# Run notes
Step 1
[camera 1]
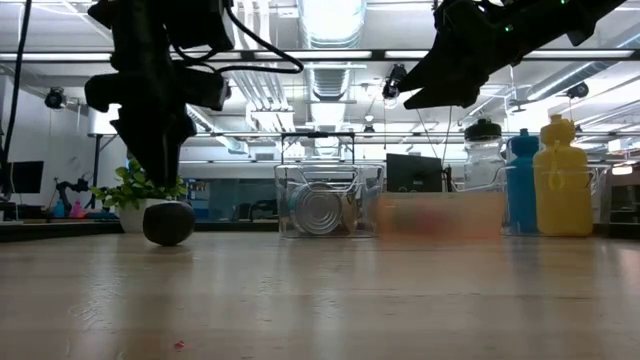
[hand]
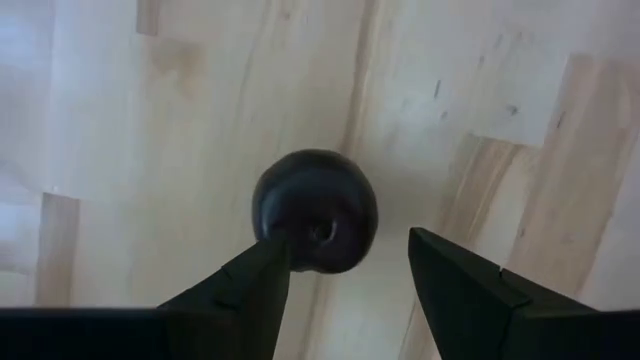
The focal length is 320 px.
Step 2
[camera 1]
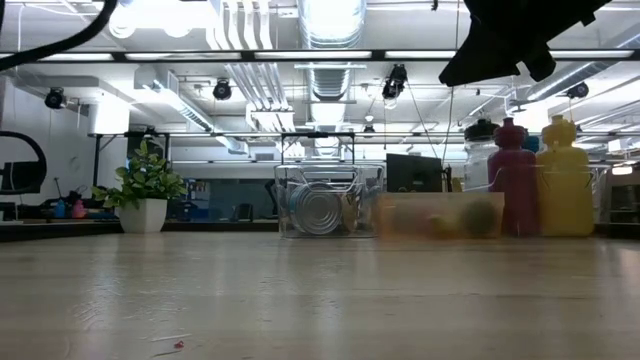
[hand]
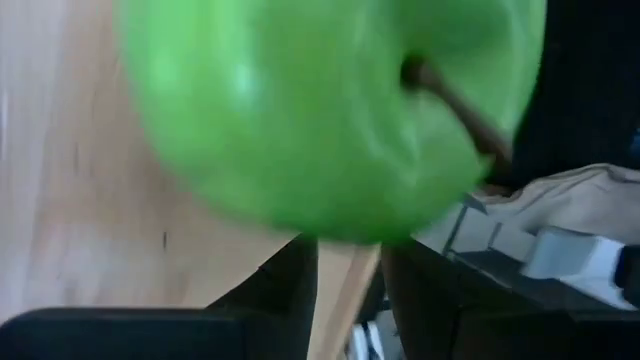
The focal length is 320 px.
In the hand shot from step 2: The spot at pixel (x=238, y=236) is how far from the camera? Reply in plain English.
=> I'd estimate 4.8 inches.
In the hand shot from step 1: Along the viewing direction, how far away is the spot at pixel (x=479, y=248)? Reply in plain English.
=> Estimated at 6.8 inches.
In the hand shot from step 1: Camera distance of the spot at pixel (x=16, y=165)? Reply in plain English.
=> About 7.1 inches.
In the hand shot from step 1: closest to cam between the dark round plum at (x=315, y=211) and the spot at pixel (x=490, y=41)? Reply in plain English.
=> It looks like the dark round plum at (x=315, y=211) is nearer.
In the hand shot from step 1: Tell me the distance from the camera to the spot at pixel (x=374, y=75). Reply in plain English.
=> That's 6.4 inches.
